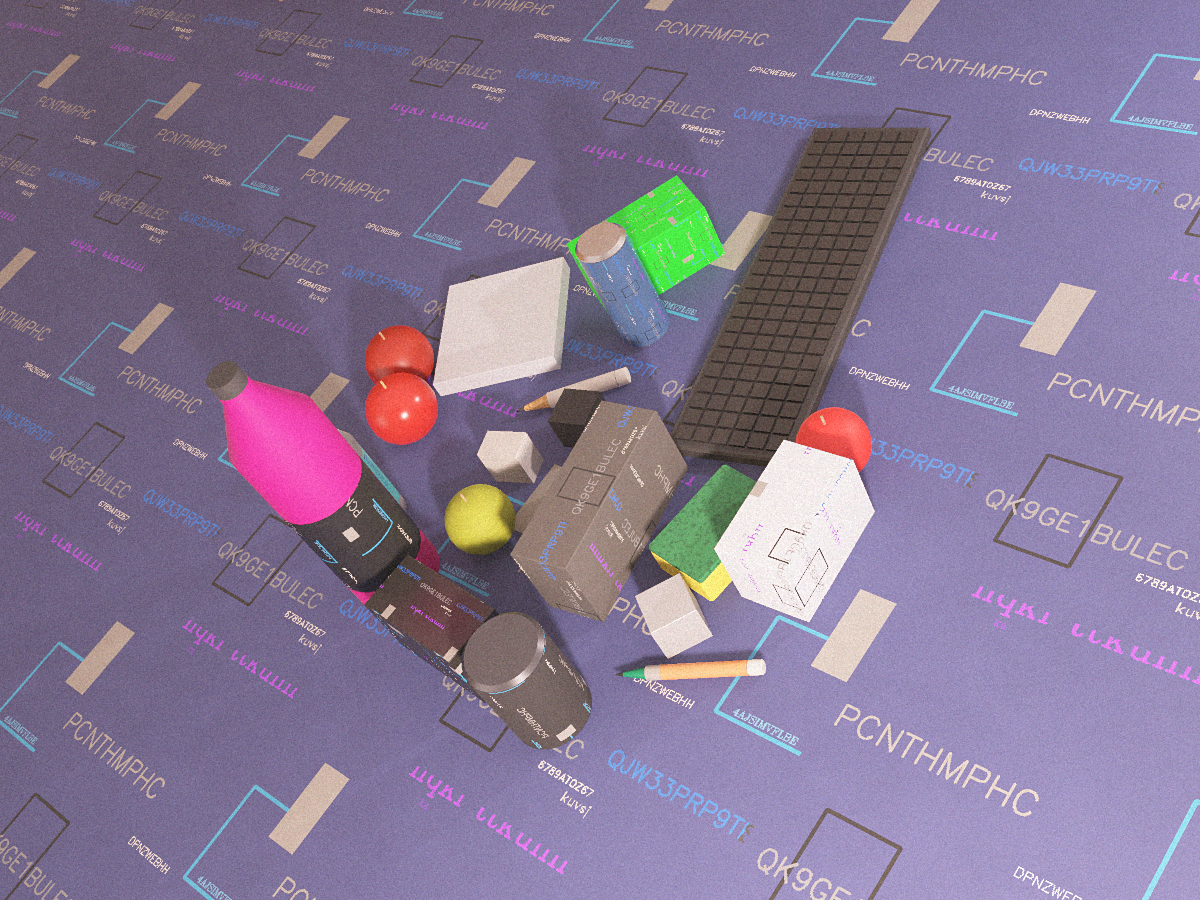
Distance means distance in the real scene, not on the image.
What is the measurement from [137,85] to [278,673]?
1.24 meters

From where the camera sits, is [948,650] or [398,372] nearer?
[948,650]

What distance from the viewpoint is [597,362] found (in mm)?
1494

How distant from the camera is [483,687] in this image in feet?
3.80

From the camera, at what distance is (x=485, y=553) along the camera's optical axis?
4.490 ft

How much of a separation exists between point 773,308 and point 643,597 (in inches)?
13.76

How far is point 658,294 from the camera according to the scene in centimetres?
151.9

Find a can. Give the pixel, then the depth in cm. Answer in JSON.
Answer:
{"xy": [527, 680], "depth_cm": 115.2}

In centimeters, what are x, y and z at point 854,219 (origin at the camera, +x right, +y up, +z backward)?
(25.5, 23.1, -145.3)

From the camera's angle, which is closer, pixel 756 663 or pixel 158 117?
pixel 756 663

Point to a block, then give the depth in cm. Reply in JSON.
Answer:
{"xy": [510, 456], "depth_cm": 139.5}

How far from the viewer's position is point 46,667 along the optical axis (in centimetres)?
153.1

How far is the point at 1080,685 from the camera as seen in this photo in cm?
108.5

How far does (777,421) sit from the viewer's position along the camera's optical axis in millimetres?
1331

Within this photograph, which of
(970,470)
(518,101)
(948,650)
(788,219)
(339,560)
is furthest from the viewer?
(518,101)

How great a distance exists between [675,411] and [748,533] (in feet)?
0.82

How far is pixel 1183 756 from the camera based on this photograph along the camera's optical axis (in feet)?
3.36

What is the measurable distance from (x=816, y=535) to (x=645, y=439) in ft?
0.63

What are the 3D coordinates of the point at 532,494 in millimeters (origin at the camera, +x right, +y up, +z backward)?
(-66, -43, -1416)
